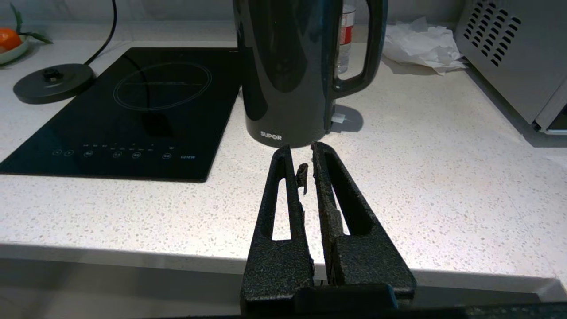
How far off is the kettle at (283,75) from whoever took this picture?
Maybe 14.1 in.
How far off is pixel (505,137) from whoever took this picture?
Maybe 17.4 in.
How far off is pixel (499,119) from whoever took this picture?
Maybe 18.7 in.
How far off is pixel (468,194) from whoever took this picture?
Maybe 14.3 in.
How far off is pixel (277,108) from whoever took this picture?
Maybe 15.3 in.
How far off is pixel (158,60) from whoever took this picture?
Maybe 25.6 in.
